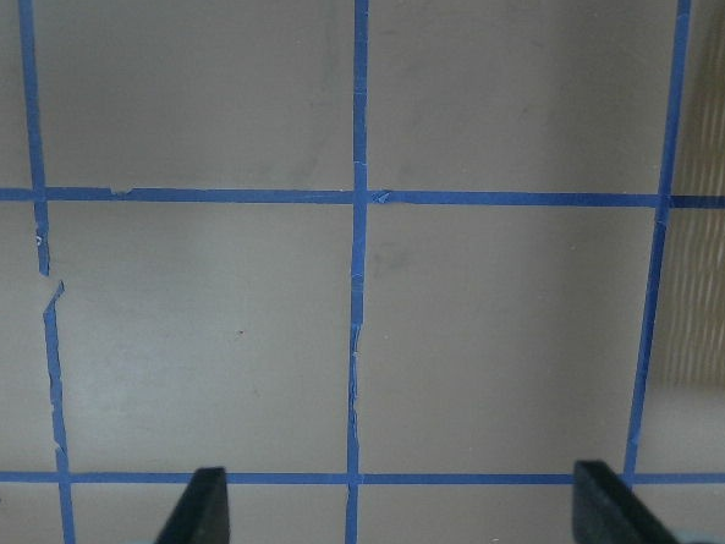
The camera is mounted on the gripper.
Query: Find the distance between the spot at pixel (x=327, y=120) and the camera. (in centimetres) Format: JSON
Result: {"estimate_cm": 42.7}
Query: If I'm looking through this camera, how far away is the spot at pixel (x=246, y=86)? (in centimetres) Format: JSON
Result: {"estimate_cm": 42.0}
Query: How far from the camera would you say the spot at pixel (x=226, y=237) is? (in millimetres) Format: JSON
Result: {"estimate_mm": 442}
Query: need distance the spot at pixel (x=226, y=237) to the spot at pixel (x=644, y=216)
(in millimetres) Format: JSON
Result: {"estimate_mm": 328}
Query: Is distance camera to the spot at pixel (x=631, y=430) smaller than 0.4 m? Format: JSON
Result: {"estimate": false}
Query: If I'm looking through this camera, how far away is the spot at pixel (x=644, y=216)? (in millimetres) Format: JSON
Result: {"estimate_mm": 449}
